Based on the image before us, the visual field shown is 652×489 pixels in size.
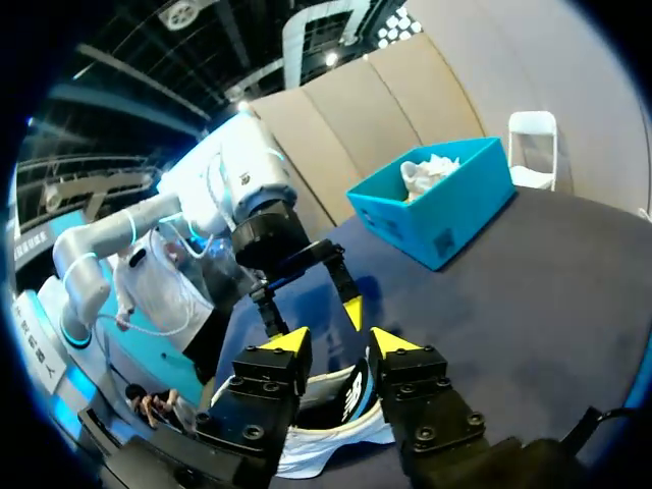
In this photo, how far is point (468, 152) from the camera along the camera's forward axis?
43.2 cm

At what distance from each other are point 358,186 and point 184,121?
5520 millimetres

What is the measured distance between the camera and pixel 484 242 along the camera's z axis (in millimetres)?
337

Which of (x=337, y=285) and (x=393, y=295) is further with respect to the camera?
(x=393, y=295)

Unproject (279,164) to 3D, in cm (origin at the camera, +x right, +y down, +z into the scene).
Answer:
(-8.7, -12.4, 28.3)

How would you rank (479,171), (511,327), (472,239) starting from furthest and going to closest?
(472,239)
(479,171)
(511,327)

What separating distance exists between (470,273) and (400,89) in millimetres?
2372

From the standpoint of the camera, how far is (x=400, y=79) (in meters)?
1.722

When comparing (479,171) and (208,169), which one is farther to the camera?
(479,171)

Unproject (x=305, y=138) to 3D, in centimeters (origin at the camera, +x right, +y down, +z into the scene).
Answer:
(-34.1, -108.7, 185.6)

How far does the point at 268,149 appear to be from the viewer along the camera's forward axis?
28.2cm

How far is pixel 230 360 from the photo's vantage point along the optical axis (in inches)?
20.34

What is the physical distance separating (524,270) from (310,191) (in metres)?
1.847

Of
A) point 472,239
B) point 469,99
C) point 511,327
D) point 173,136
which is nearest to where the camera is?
point 511,327

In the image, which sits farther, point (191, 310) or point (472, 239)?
point (191, 310)

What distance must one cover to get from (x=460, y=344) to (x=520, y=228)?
0.252m

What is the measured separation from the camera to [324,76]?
174.6 centimetres

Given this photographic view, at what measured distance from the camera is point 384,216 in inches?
17.08

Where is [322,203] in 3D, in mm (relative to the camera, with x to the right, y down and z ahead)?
(-169, -442, 1973)

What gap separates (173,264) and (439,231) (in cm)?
140.6

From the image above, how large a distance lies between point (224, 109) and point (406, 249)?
5809 mm

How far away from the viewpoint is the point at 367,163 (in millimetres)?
2171

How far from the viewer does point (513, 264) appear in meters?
0.259
